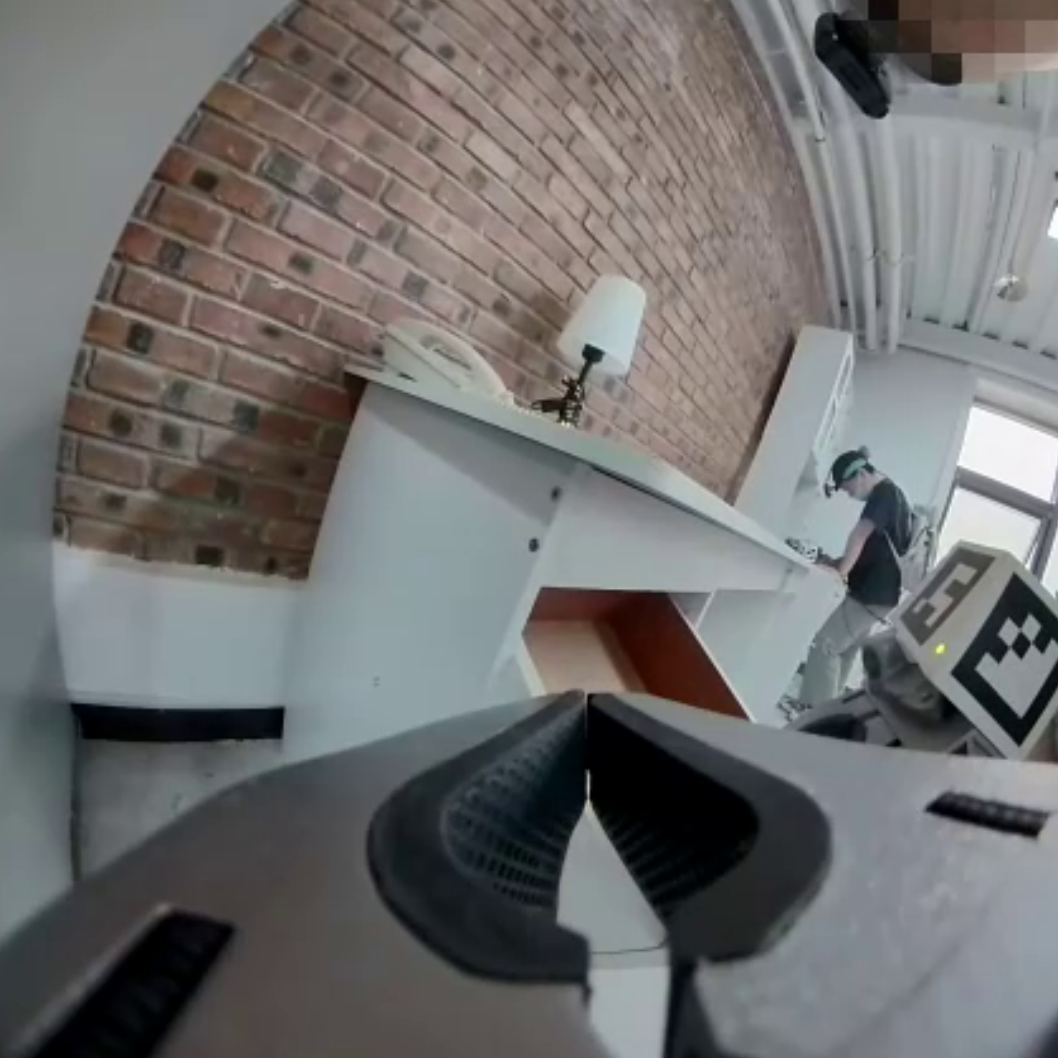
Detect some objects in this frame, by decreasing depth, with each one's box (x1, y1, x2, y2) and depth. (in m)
- white tall cabinet: [696, 327, 856, 721], 0.856 m
- white table lamp: [534, 276, 645, 425], 0.691 m
- white telephone: [382, 319, 511, 402], 0.469 m
- white desk: [286, 367, 823, 759], 0.284 m

